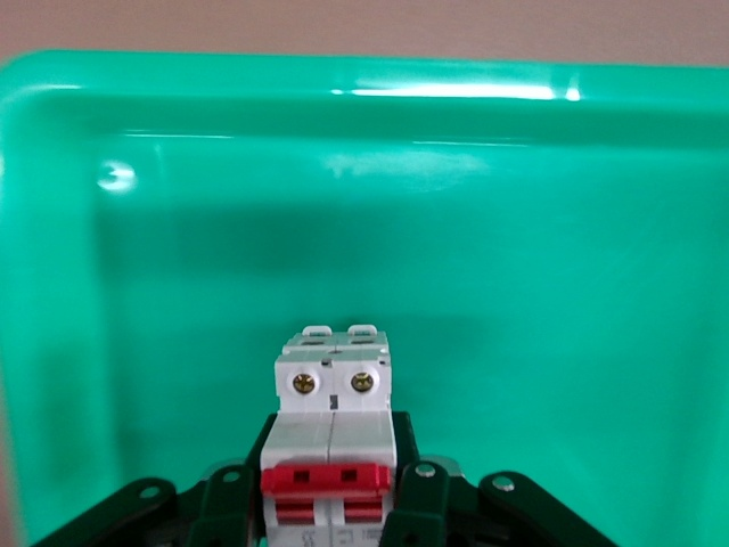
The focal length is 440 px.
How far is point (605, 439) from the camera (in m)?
0.200
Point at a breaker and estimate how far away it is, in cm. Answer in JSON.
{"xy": [327, 455], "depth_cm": 11.9}
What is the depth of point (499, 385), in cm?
19.5
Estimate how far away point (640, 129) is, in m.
0.162
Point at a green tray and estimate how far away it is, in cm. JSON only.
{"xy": [522, 217], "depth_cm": 18.0}
